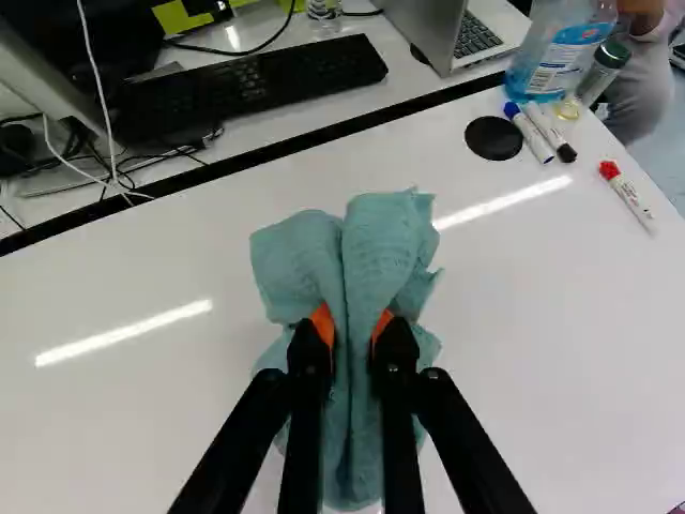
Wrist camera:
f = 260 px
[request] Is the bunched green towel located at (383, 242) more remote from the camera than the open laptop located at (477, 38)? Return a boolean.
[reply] false
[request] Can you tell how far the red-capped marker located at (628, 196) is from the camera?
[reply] 35.7cm, roughly.
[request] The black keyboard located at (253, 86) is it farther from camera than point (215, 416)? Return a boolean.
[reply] true
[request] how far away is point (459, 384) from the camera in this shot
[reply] Close to 29.4cm.
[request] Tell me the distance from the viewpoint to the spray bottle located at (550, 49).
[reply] 34.5cm.
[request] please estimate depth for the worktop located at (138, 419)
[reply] Its depth is about 28.3cm.
